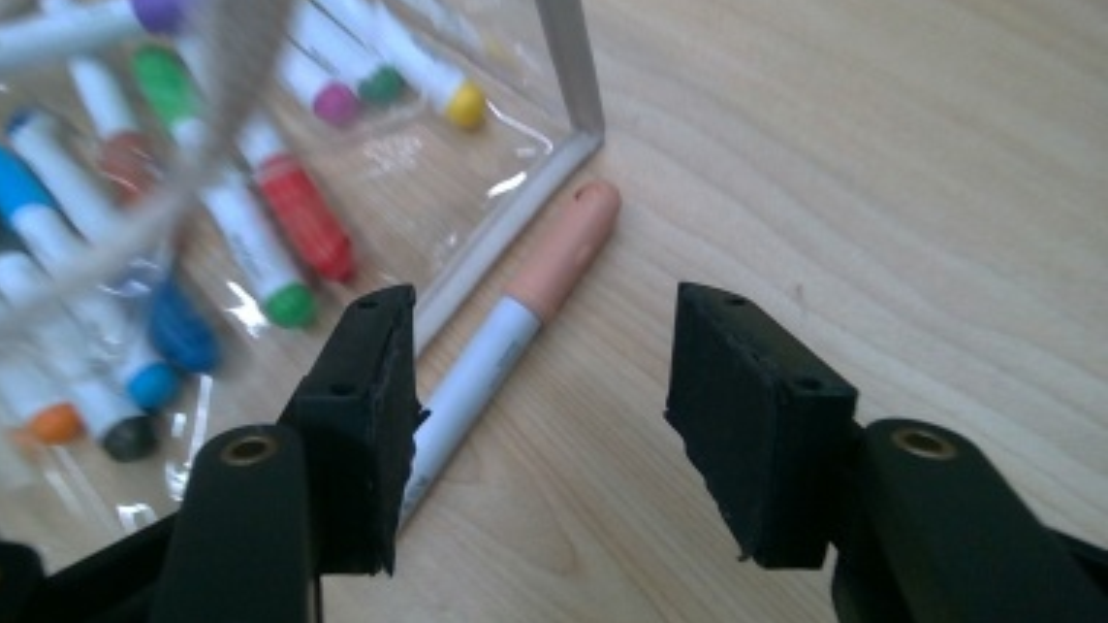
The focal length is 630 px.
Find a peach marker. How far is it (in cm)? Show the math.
Location: (556, 263)
Opposite edges: (474, 332), (517, 362)
Apparent span = √((517 − 474)² + (362 − 332)²) = 52 px
Real span ≈ 1.5 cm
Depth = focal length × real span ÷ apparent span = 630 × 1.5 ÷ 52 = 18.2 cm
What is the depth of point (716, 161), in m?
0.203
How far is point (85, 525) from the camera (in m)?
0.198
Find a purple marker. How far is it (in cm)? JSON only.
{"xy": [27, 42], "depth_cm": 22.7}
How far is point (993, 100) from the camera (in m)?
0.194
